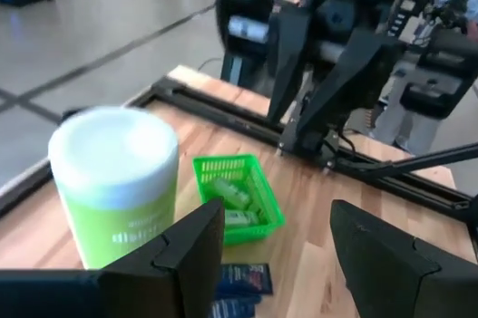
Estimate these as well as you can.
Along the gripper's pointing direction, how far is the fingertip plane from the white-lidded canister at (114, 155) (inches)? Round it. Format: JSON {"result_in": 5}
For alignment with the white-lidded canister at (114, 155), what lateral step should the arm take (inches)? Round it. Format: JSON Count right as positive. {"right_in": -5}
